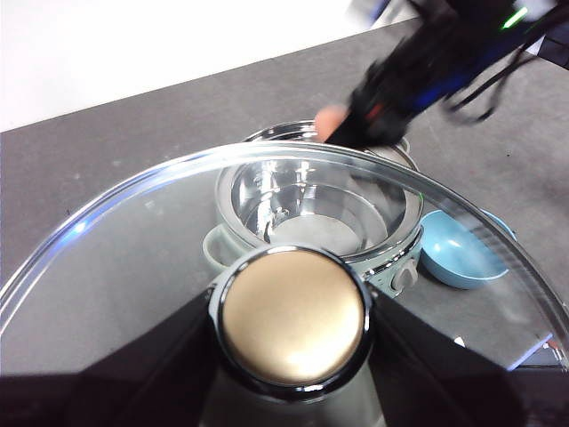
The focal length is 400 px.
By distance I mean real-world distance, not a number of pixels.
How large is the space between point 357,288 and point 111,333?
47.0cm

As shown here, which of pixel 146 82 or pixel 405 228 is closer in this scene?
pixel 405 228

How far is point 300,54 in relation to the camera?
96.3 centimetres

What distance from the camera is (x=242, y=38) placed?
0.892m

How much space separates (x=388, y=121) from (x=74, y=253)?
0.973 ft

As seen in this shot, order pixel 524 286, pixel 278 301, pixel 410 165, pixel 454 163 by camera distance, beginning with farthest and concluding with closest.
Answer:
pixel 454 163 > pixel 410 165 > pixel 524 286 > pixel 278 301

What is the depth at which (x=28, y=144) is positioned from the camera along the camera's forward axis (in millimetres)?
739

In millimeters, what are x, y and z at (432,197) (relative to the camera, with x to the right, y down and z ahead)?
(63, -8, 180)

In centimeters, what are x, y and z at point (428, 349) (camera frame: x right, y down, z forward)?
(3.0, 2.9, 8.7)

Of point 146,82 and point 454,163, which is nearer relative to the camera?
point 454,163

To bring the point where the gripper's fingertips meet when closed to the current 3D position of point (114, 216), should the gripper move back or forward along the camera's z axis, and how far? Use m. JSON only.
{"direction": "forward", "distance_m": 0.038}

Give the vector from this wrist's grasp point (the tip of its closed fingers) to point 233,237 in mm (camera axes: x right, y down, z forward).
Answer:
(-59, -3, 280)

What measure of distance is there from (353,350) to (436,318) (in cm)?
43.6

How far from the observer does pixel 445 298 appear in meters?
0.505

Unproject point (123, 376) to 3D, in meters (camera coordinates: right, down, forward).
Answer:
(-0.031, 0.030, 0.075)

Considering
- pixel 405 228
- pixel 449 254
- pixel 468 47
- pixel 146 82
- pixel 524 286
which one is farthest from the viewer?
pixel 146 82

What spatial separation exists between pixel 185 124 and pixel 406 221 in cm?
51.6

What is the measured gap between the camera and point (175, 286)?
517 mm

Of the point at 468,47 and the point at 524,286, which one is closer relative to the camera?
the point at 524,286

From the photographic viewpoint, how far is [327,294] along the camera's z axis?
0.101 metres

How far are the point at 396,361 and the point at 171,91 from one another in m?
0.874

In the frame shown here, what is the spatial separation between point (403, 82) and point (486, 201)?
13.87 inches

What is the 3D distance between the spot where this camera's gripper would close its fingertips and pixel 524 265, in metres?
0.090

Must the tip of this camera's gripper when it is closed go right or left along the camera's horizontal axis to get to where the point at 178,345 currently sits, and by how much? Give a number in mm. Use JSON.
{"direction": "left", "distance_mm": 25}

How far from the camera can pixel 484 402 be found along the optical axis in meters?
0.062

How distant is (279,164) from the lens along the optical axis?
21.0 cm

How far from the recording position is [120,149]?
728 millimetres
